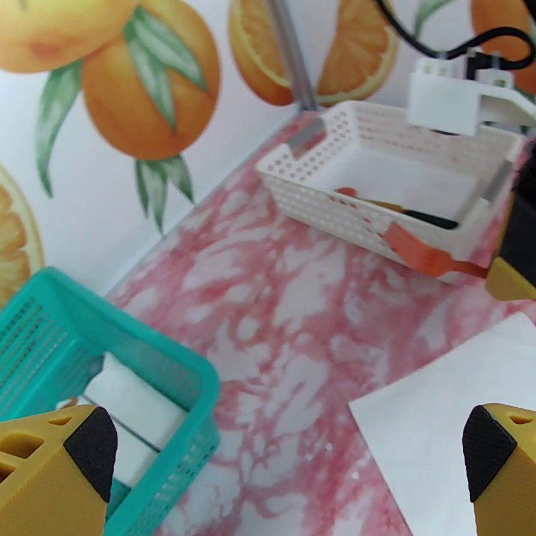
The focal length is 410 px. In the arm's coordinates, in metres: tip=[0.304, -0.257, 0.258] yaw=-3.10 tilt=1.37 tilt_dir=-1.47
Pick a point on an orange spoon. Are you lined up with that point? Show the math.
Orange spoon: at (431, 262)
Spot straight below the gripper: (367, 532)
Gap right in the image: about 0.079 m
Gap up in the image: about 0.135 m
Image right, in the arm's axes = (cos(yaw), sin(yaw)) = (cos(-3.10), sin(-3.10)) = (-0.999, -0.042)
Image up, in the arm's axes = (-sin(yaw), cos(yaw)) = (0.042, -0.999)
Move = gap right * image right + gap up * image up = 0.079 * (-0.999, -0.042) + 0.135 * (0.042, -0.999) = (-0.073, -0.138) m
Target = tip + move = (0.304, -0.257) + (-0.073, -0.138) = (0.231, -0.395) m
Length of the move = sqrt((-0.073)^2 + (-0.138)^2) = 0.156 m
Lined up (within 0.02 m)? 0.156 >= 0.02, so no
